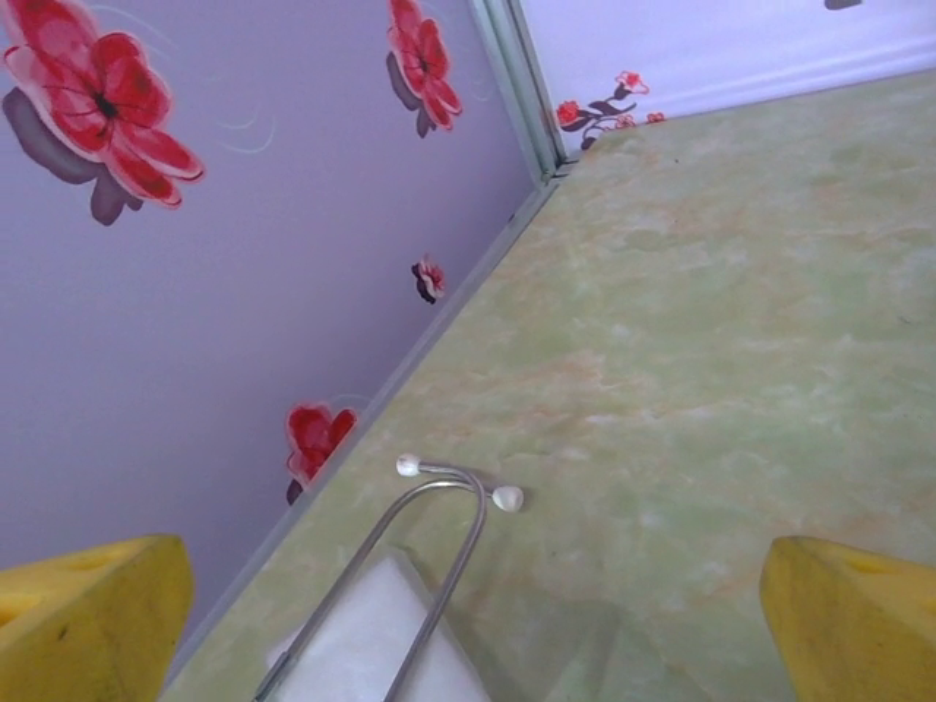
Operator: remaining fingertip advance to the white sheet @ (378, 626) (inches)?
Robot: 3.1 inches
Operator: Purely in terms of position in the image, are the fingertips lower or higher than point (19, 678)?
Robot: higher
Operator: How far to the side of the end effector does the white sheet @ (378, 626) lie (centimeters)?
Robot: 3.9 centimeters to the left
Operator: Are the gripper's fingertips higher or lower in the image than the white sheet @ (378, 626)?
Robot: higher
